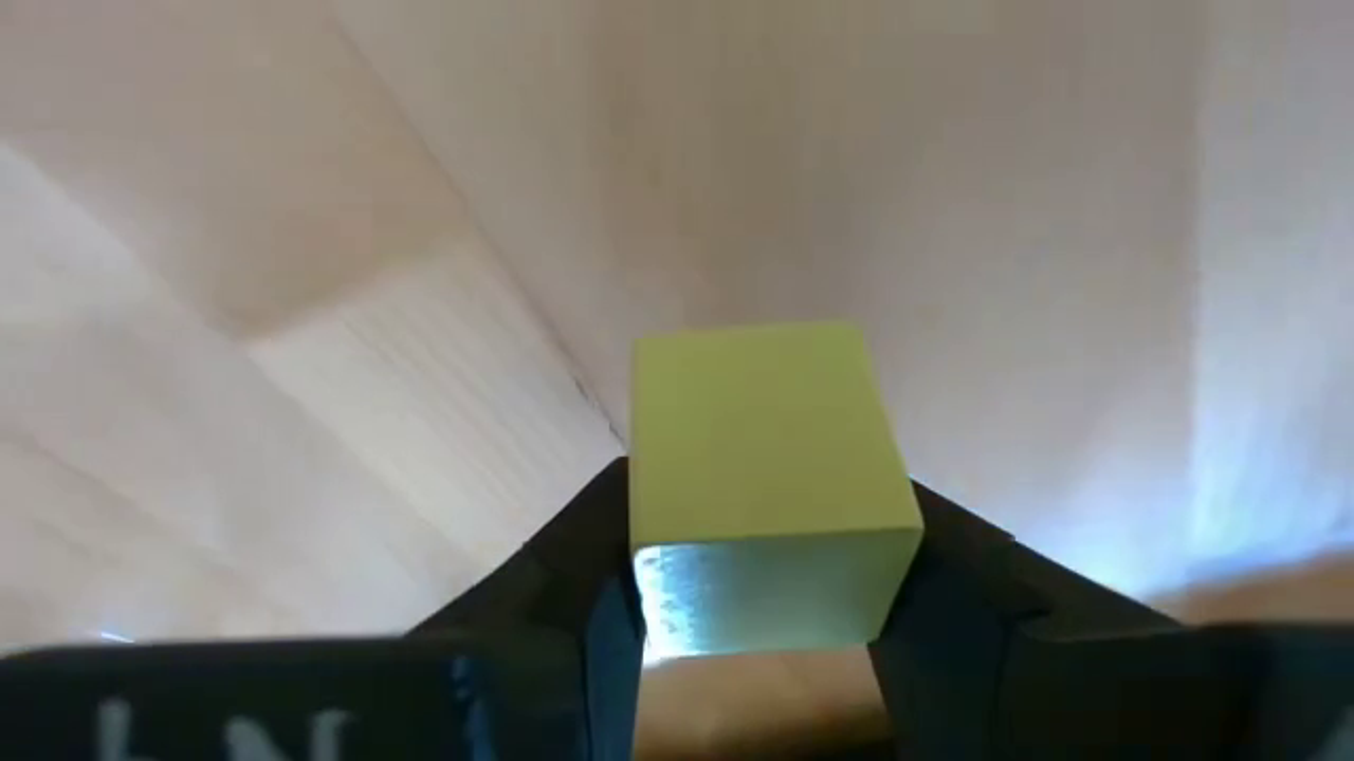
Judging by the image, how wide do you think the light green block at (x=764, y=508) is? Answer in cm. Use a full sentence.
To grasp the light green block at (x=764, y=508), the gripper must open about 3.0 cm.
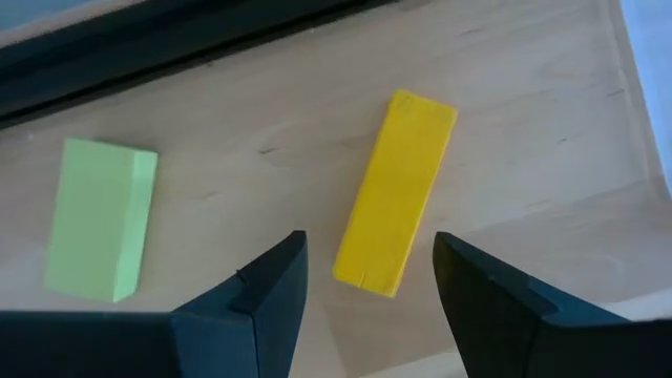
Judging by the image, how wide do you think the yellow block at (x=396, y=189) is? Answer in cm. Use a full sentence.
To grasp the yellow block at (x=396, y=189), the gripper must open about 2.4 cm.
